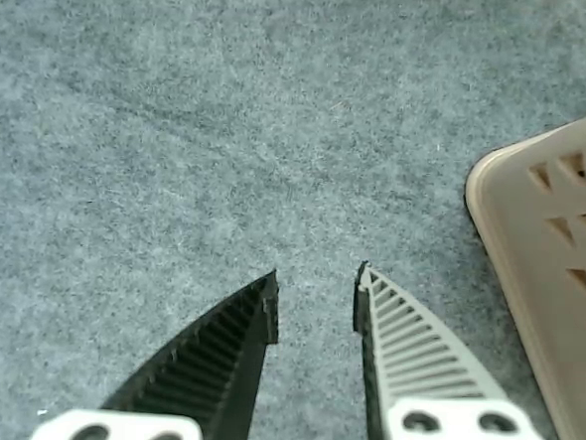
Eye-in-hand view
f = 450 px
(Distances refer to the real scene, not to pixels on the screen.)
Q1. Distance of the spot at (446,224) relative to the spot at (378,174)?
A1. 3.3 cm.

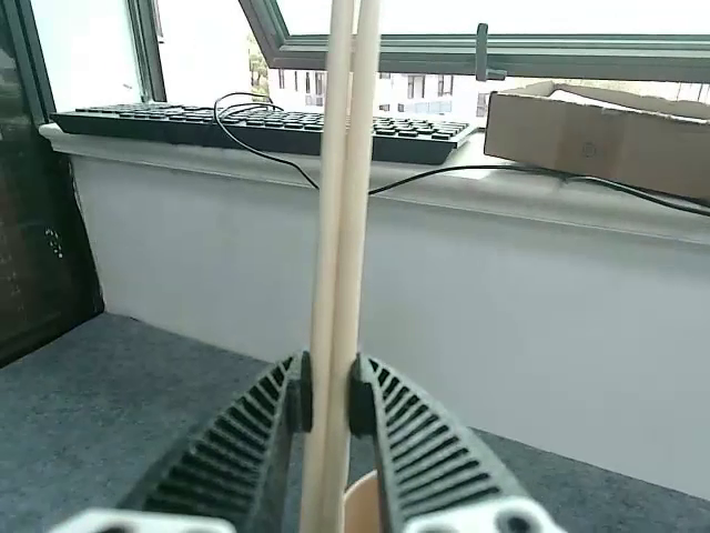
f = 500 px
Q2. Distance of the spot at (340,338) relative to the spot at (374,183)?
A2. 35.9 cm.

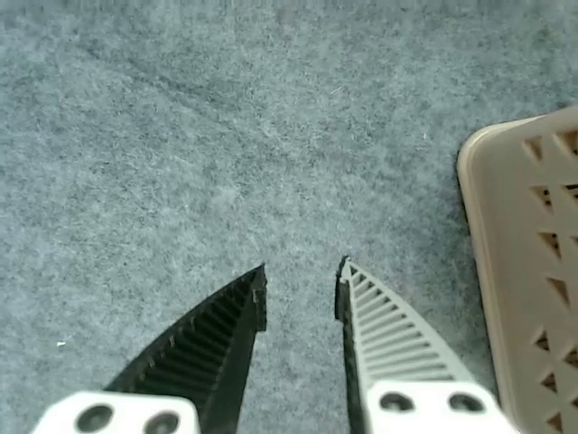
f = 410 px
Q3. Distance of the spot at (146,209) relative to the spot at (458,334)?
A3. 14.7 cm.

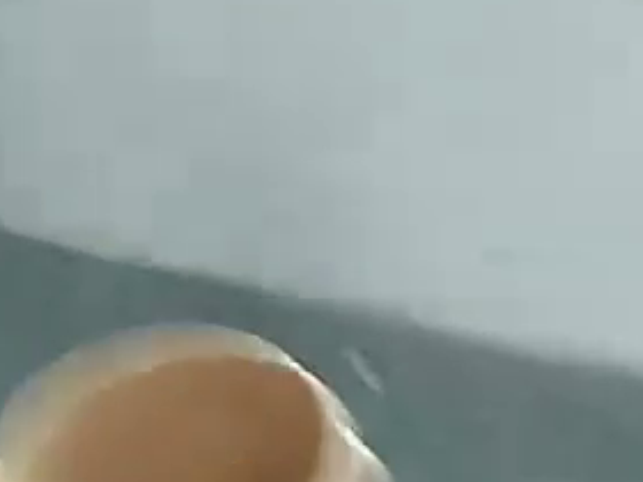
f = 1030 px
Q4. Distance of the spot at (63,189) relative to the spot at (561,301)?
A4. 28.4 cm.

